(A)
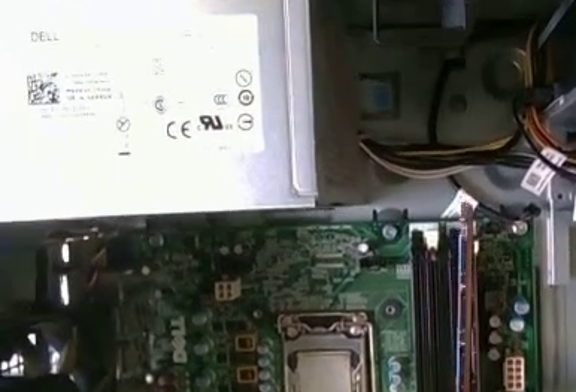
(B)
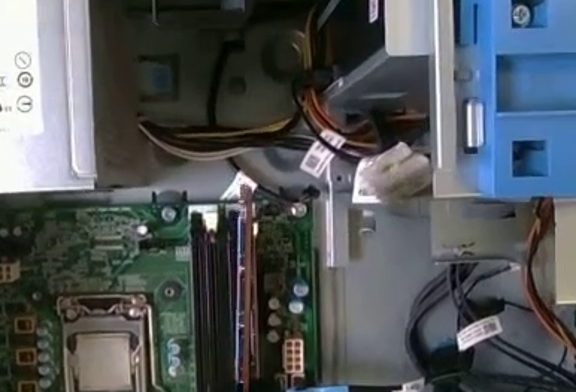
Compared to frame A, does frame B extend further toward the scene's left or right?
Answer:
right
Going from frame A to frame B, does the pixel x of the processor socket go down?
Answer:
yes
